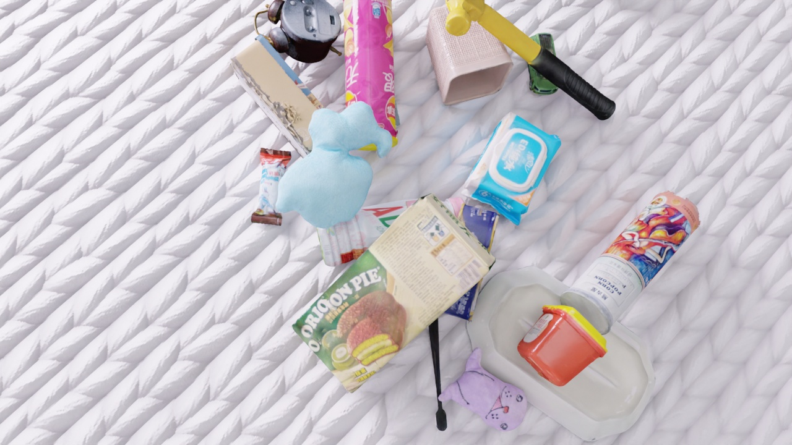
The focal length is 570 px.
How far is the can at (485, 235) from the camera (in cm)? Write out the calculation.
Edges: (481, 208), (455, 317)
Physical size: about 14.2 cm
Apparent size = sqrt((481 - 455)^2 + (317 - 208)^2) = 112 px
Depth = focal length * physical size / apparent size = 570 * 14.2 / 112 = 72.3 cm
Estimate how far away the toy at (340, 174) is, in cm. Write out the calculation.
Edges: (365, 103), (306, 221)
Physical size: about 16.2 cm
Apparent size = sqrt((365 - 306)^2 + (221 - 103)^2) = 132 px
Depth = focal length * physical size / apparent size = 570 * 16.2 / 132 = 70.0 cm
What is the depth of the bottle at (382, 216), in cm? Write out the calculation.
Edges: (322, 255), (459, 198)
Physical size: about 19.6 cm
Apparent size = sqrt((459 - 322)^2 + (255 - 198)^2) = 148 px
Depth = focal length * physical size / apparent size = 570 * 19.6 / 148 = 75.5 cm
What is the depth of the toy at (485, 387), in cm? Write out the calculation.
Edges: (458, 377), (520, 423)
Physical size: about 9.9 cm
Apparent size = sqrt((520 - 458)^2 + (423 - 377)^2) = 77 px
Depth = focal length * physical size / apparent size = 570 * 9.9 / 77 = 73.3 cm
